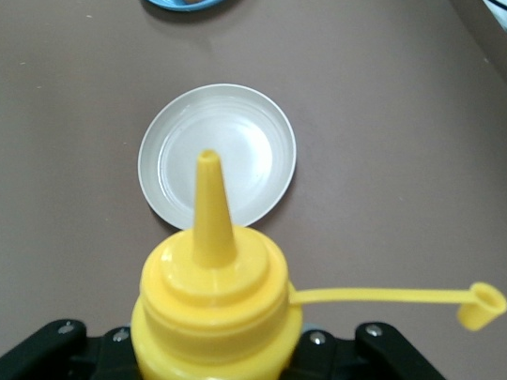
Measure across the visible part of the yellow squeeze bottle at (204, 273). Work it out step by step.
Real span ≈ 3.9 cm
Edge pixels: (142, 273), (287, 273)
Span in pixels = 287 - 142 = 145 px
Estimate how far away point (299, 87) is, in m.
0.489
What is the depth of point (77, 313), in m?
0.433
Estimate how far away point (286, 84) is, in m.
0.493
